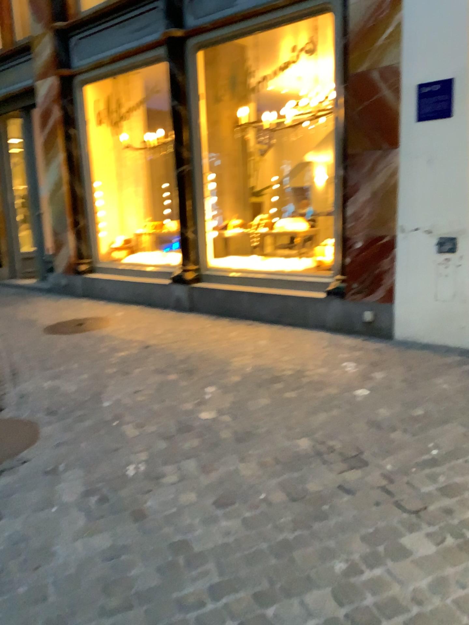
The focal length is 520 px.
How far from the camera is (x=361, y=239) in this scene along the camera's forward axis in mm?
4637

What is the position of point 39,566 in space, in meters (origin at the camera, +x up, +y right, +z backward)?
(-0.95, -0.71, -1.90)

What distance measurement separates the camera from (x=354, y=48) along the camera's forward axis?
14.3 feet

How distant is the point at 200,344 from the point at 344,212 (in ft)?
5.93

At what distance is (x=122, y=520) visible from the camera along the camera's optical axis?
7.05 feet

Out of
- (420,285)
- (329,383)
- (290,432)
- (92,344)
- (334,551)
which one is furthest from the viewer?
(92,344)

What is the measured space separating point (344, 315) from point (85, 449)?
284cm

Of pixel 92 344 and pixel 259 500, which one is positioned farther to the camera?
pixel 92 344

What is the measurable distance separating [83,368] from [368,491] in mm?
2635

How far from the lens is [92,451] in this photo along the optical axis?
277 centimetres

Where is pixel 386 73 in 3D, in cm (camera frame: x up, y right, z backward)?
(187, 122, -419)

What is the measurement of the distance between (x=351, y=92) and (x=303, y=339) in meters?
2.14

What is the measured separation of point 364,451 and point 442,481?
1.32 ft

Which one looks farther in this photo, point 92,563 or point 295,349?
point 295,349

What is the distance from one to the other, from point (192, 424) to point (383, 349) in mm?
1934

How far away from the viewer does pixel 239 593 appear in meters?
1.71

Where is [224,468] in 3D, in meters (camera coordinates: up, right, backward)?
(-0.78, -0.04, -2.49)

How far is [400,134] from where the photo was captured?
13.8ft

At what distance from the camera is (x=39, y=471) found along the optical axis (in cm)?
261

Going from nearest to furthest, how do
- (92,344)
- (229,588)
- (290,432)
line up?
1. (229,588)
2. (290,432)
3. (92,344)

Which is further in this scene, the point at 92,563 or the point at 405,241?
the point at 405,241

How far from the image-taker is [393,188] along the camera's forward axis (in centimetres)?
432

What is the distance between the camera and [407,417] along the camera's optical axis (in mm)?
2930
